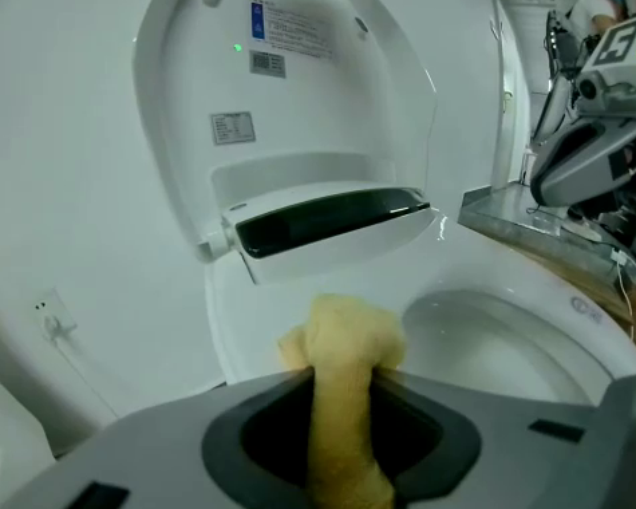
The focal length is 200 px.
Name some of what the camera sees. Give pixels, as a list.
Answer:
- seat [573, 327]
- cloth [344, 407]

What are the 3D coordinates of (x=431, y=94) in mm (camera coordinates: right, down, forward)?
(196, -291, 279)

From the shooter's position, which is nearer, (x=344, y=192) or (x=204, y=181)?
(x=204, y=181)

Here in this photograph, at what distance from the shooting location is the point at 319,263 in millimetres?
191

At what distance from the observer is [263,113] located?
0.729ft

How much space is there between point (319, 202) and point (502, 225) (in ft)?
4.05

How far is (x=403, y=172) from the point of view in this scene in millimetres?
359

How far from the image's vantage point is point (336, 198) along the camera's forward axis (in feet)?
0.74

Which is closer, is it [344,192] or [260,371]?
[260,371]

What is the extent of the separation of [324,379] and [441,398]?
0.05 meters

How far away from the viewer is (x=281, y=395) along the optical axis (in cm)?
6.7

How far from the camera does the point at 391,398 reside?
2.50 inches

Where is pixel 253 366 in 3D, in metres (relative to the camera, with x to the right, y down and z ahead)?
(-0.042, 0.070, 0.115)

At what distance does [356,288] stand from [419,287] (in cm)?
8.3

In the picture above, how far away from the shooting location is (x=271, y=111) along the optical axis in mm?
228

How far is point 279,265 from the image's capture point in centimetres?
17.6

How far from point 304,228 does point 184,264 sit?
0.821 ft

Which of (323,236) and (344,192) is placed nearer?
(323,236)
